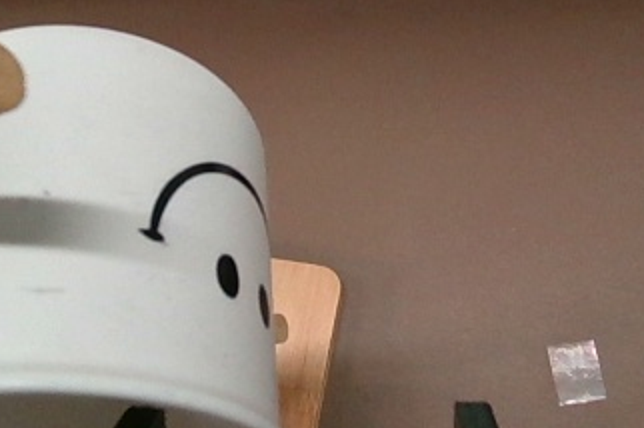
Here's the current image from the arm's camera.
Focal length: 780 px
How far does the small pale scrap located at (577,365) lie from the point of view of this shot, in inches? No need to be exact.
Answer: 15 inches, roughly.
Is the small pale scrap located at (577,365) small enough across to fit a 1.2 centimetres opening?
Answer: No.
